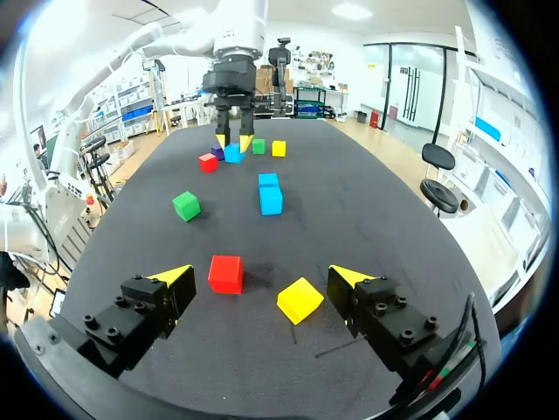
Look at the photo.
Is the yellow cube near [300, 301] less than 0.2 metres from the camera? Yes
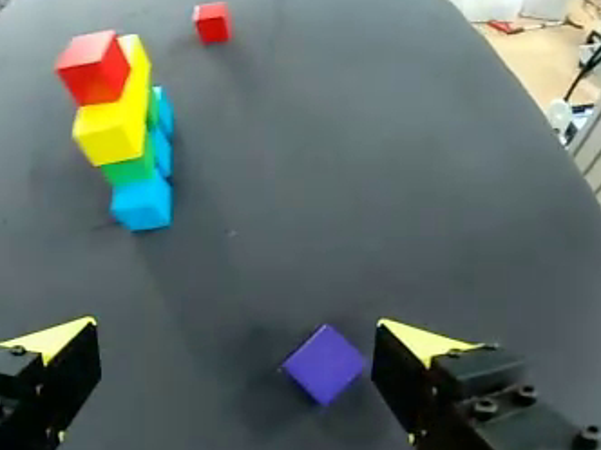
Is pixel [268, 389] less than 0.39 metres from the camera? Yes
